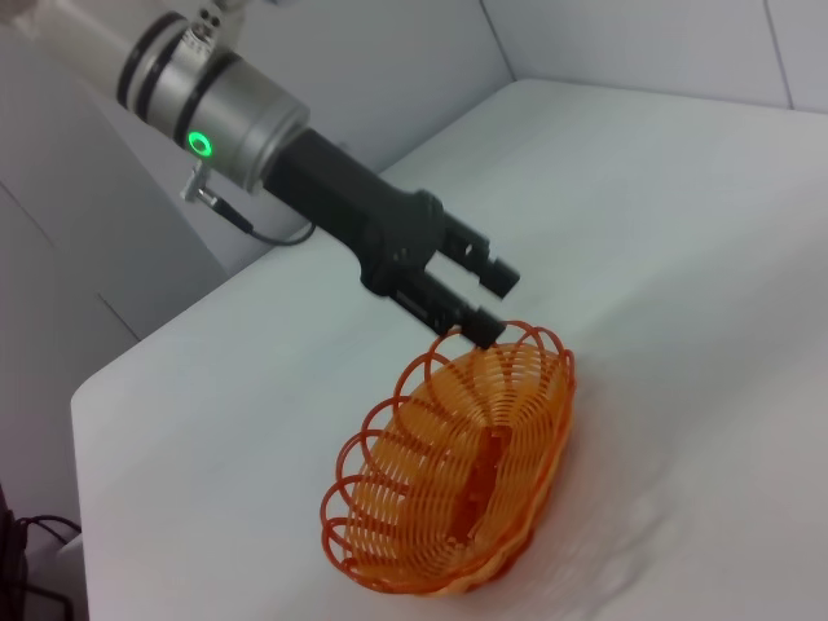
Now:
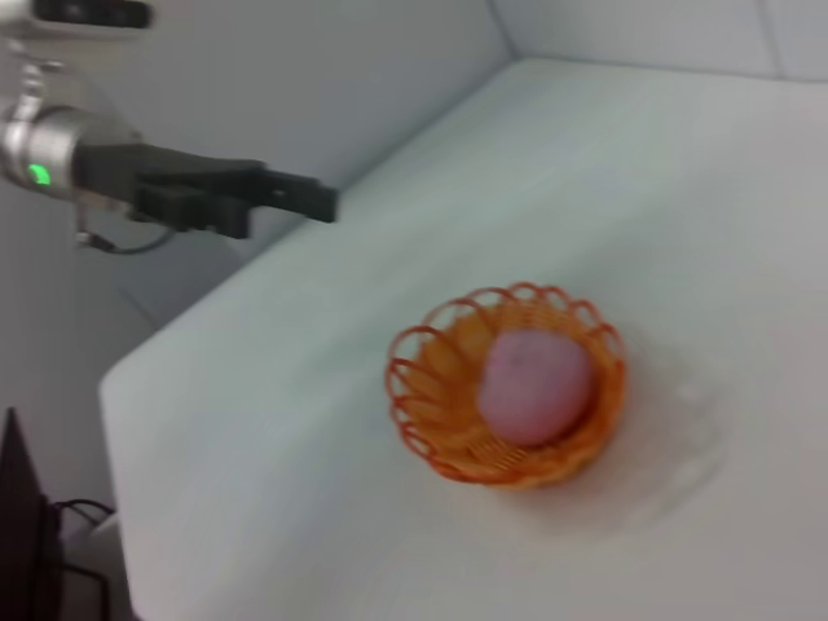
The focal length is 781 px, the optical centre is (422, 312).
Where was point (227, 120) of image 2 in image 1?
hidden
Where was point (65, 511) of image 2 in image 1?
[31, 527]
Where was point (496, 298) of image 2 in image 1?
hidden
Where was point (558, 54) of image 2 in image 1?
[558, 75]
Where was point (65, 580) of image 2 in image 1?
[27, 601]
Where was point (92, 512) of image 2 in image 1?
[60, 530]
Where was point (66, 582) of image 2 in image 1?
[28, 604]
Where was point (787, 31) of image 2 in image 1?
[798, 58]
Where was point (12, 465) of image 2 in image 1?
out of view
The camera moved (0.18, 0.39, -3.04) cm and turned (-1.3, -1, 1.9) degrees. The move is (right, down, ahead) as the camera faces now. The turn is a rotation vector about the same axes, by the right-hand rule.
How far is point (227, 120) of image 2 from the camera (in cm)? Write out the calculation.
Same point in image 1: hidden, so can't triangulate
Depth by eye ≈ 88.0 cm
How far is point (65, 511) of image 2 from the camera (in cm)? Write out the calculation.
Same point in image 1: (31, 527)
Lens distortion: small
Corrected for the turn = (31, 527) rotated by (1.3, 1, -1.9) degrees = (57, 519)
Parallax in x = 57 - 65 = -8 px, too small to triangulate
Depth by eye ≈ 114.8 cm
